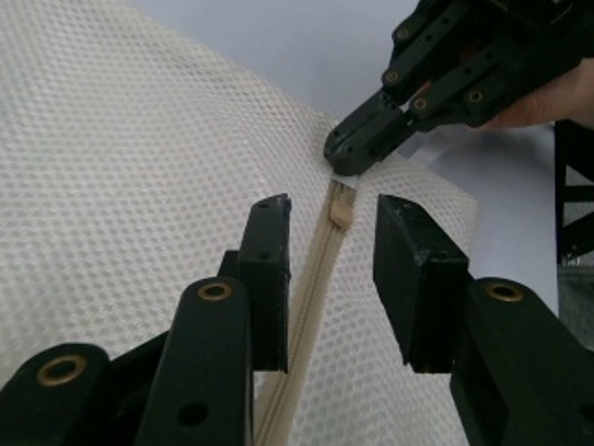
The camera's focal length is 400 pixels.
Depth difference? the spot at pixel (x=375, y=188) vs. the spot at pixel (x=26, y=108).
4.7 centimetres
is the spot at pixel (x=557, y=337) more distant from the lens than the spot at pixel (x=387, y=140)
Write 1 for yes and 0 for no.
0
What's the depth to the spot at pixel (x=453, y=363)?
8.1 centimetres
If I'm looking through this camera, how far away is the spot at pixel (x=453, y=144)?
25.3 centimetres
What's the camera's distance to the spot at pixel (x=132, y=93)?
18.1 centimetres
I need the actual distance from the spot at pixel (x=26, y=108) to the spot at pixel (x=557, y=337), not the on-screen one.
18.8 centimetres
